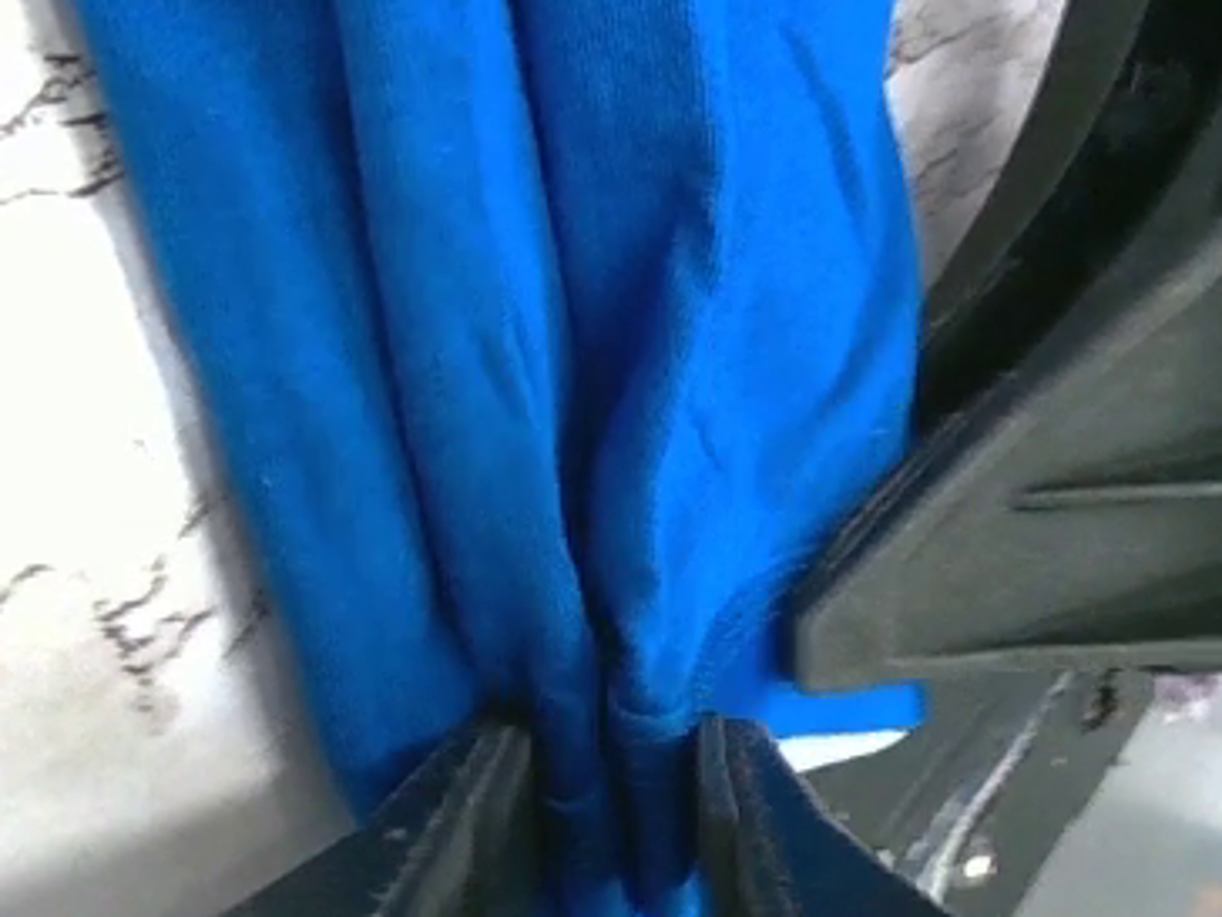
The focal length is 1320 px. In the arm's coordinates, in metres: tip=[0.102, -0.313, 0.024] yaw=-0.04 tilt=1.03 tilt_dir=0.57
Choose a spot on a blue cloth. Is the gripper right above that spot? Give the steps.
Blue cloth: pixel (495, 52)
Spot straight below the gripper: (613, 747)
Gap right in the image ≈ -0.015 m
Gap up in the image ≈ 0.072 m
Image right, in the arm's axes = (cos(yaw), sin(yaw)) = (cos(-0.04), sin(-0.04)) = (0.999, -0.040)
Image up, in the arm's axes = (-sin(yaw), cos(yaw)) = (0.040, 0.999)
Move = gap right × image right + gap up × image up = -0.015 × (0.999, -0.040) + 0.072 × (0.040, 0.999) = (-0.012, 0.073) m
Goal = tip + move = (0.102, -0.313) + (-0.012, 0.073) = (0.090, -0.240) m
Length of the move = √((-0.012)² + 0.073²) = 0.074 m
Lined up (within 0.02 m)? 0.074 ≥ 0.02, so no
